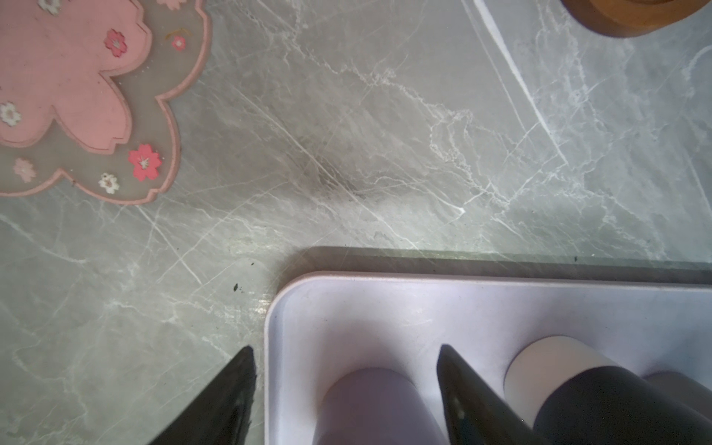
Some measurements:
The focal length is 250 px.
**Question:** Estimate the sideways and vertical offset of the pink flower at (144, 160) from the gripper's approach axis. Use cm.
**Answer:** 10.9 cm to the left, then 5.3 cm up

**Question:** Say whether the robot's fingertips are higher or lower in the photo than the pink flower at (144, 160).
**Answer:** lower

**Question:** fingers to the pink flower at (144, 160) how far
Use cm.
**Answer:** about 14.3 cm

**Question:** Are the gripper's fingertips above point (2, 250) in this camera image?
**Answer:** no

